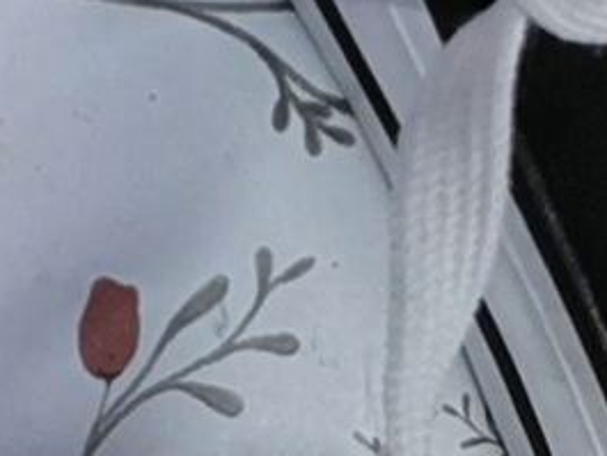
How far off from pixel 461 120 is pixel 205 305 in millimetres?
39

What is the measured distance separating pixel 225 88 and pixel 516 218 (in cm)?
3.9

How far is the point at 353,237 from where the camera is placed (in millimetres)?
106

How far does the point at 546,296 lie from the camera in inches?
3.78

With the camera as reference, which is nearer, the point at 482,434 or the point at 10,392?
the point at 10,392

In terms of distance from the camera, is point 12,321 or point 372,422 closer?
point 12,321

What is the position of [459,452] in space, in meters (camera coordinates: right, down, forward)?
(0.023, 0.035, 0.116)

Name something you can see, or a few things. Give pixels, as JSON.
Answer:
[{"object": "white lace", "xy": [450, 207]}]

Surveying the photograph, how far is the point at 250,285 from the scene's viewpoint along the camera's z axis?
0.319ft

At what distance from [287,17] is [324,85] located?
1.1 centimetres

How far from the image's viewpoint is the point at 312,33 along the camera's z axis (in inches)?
3.99

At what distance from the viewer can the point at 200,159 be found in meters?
0.094

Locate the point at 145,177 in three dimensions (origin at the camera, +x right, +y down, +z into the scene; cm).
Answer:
(-1.8, -0.6, 9.0)

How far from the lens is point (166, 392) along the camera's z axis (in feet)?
0.296

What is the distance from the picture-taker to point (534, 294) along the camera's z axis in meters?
0.097

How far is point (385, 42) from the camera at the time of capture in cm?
9.1
